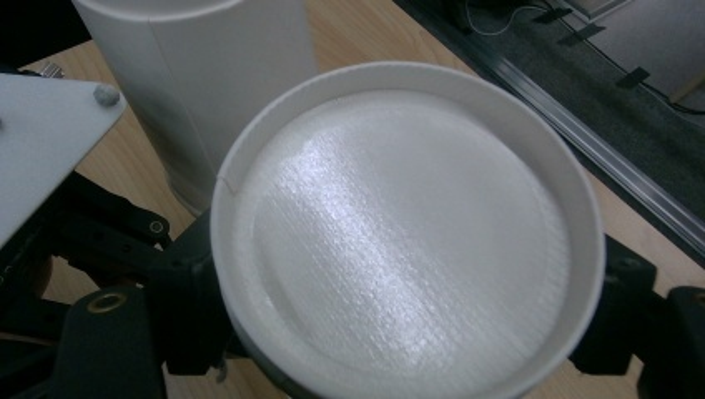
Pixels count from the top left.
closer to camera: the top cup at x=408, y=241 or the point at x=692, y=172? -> top cup at x=408, y=241
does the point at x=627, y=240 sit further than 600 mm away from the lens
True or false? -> false
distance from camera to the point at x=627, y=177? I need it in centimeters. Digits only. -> 108.6
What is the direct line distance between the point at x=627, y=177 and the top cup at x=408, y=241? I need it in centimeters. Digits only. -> 130.7
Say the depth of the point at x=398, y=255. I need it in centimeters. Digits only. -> 7.3
